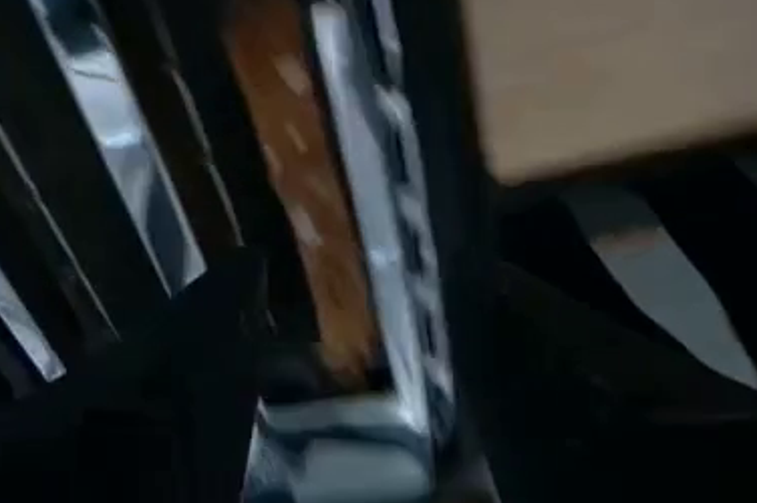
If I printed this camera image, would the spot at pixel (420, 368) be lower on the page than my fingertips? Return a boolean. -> true
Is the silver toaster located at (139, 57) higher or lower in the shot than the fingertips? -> higher
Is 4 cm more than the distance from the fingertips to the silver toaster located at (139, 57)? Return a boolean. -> false
